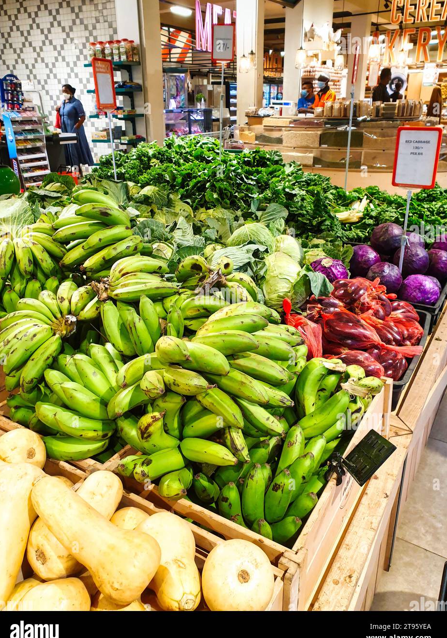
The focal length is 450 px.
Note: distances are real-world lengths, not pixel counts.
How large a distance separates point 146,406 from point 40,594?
56cm

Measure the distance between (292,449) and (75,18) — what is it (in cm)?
1082

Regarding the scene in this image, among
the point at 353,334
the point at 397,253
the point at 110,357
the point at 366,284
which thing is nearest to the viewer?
the point at 110,357

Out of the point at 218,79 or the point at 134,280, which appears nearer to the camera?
the point at 134,280

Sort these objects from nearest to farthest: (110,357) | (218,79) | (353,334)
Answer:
(110,357) → (353,334) → (218,79)

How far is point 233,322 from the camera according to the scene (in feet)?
4.21

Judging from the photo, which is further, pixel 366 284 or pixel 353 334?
pixel 366 284

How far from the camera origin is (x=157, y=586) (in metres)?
0.97

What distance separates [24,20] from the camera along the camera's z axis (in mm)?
10009

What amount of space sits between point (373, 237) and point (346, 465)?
237 centimetres

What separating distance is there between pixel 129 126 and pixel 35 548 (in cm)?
928

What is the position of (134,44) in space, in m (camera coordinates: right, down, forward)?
(-1.68, -5.20, 8.49)

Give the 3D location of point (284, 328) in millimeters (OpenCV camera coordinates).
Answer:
(207, 32, 1532)

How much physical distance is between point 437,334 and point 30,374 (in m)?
2.41

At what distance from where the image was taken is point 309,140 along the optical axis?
610 centimetres

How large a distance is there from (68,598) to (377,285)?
229 centimetres

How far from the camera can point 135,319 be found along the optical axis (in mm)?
1404

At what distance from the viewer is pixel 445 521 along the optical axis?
251 cm

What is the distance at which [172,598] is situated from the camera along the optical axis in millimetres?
939

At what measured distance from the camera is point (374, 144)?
5581 millimetres

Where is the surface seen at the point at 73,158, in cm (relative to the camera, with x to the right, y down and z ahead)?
(-331, -354, 990)

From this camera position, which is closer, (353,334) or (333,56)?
(353,334)

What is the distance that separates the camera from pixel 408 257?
302 cm
